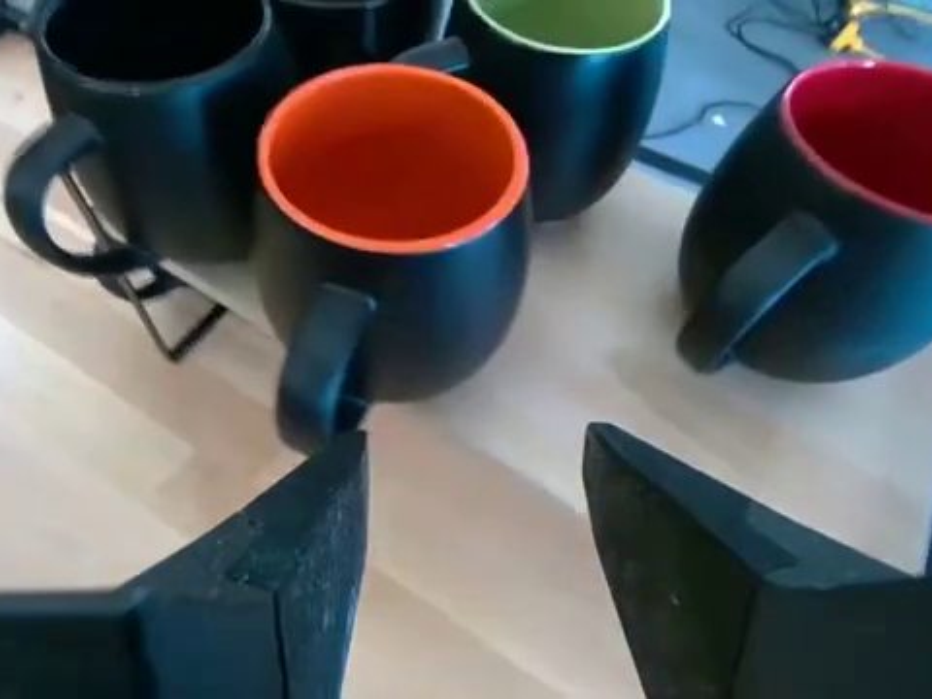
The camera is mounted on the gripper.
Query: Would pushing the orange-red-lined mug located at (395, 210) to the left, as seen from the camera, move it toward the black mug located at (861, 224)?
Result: no
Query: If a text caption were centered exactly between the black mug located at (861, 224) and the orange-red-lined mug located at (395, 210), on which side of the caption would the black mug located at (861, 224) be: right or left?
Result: right
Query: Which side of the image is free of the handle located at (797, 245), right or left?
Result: left
